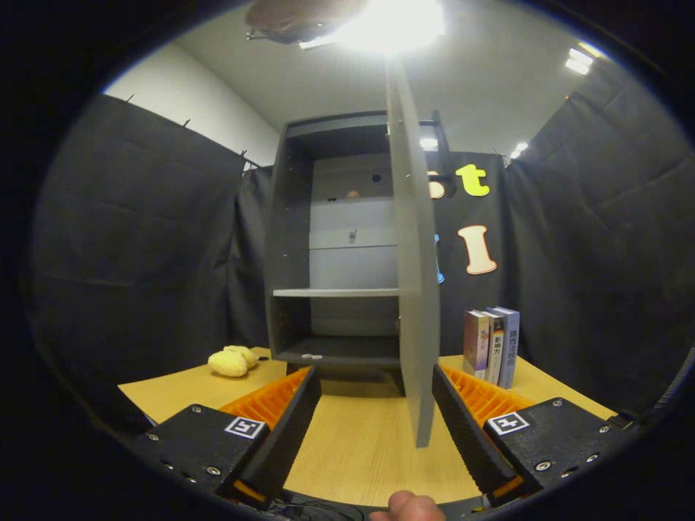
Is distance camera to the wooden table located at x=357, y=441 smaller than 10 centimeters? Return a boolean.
False
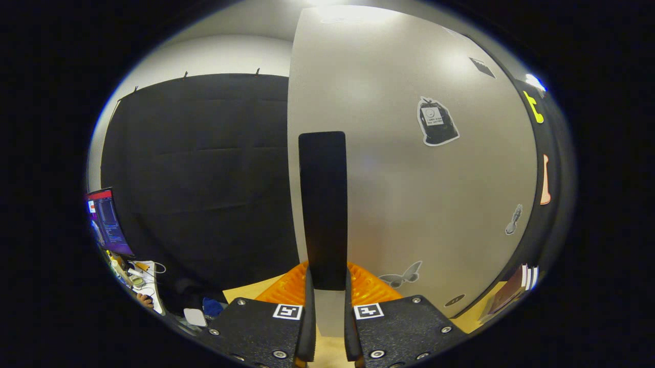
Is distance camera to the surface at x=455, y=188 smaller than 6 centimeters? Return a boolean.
False
